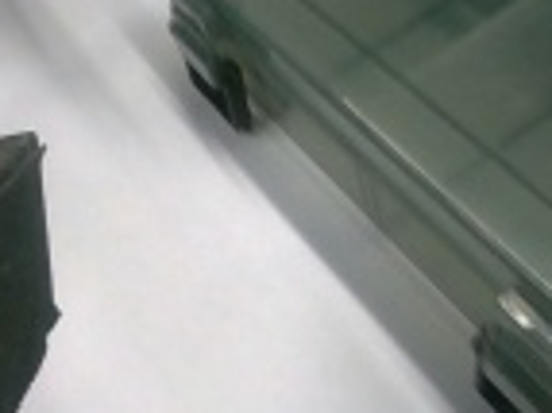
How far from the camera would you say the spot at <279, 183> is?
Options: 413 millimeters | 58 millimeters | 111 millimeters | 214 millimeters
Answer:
214 millimeters
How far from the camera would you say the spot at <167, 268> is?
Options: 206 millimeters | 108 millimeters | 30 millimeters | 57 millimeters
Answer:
206 millimeters
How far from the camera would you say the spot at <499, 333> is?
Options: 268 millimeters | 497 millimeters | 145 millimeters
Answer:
145 millimeters
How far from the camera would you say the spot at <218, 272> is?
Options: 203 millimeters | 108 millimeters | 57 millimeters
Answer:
203 millimeters
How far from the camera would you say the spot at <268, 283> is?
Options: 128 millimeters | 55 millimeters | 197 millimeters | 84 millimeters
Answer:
197 millimeters
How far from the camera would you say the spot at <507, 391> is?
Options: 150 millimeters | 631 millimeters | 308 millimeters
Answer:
150 millimeters
